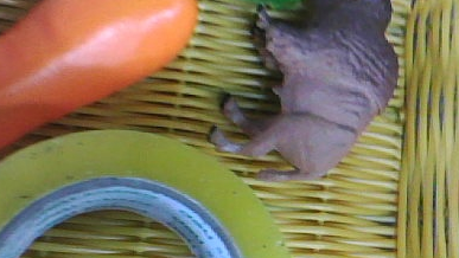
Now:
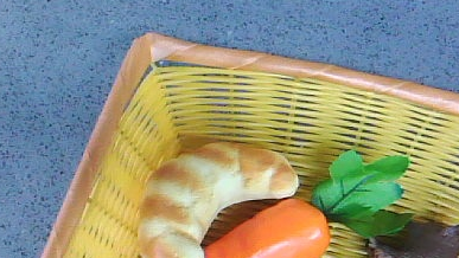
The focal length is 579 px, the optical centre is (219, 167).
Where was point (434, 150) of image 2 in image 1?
out of view
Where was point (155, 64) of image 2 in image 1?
out of view
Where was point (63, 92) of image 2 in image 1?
out of view
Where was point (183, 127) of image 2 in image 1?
out of view
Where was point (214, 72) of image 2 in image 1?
out of view
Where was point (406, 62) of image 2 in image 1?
out of view
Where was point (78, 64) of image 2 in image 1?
out of view
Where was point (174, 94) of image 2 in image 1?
out of view
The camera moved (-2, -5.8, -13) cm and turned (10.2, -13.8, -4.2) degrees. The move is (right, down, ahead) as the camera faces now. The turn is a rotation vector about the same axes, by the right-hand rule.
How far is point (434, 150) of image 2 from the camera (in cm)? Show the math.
In image 1: out of view, so can't triangulate
Depth by eye ≈ 36.2 cm
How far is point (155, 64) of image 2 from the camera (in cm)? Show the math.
In image 1: out of view, so can't triangulate
Depth by eye ≈ 35.5 cm
